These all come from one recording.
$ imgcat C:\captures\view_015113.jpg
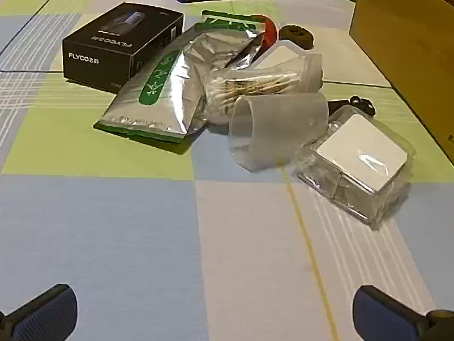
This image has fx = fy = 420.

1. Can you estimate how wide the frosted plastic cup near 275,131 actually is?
about 7.5 cm
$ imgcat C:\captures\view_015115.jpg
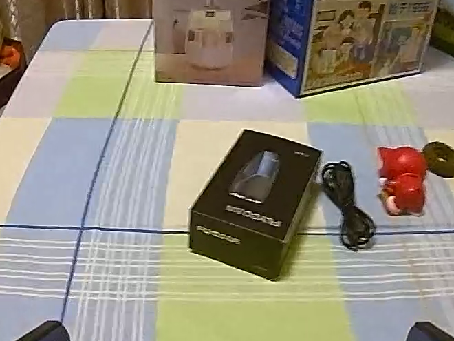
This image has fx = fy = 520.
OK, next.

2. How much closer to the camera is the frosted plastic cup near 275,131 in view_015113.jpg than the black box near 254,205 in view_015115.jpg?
10.1 cm
